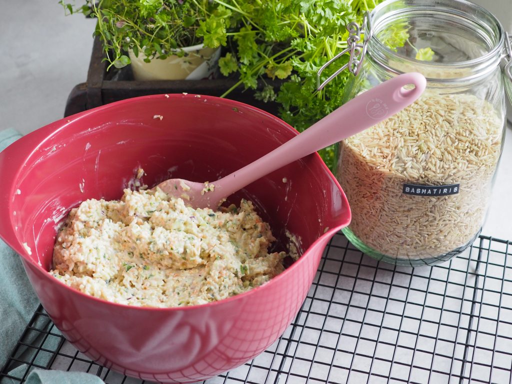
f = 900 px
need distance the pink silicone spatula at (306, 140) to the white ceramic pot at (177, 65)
A string stretched from the pink silicone spatula at (306, 140) to the white ceramic pot at (177, 65) would measure 9.2 inches.
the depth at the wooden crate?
In this image, the depth of the wooden crate is roughly 33.7 inches.
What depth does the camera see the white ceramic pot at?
The camera's distance to the white ceramic pot comes out to 34.2 inches.
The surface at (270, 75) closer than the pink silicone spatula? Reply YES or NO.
NO
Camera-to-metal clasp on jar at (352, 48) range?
The metal clasp on jar at (352, 48) sits 27.4 inches from the camera.
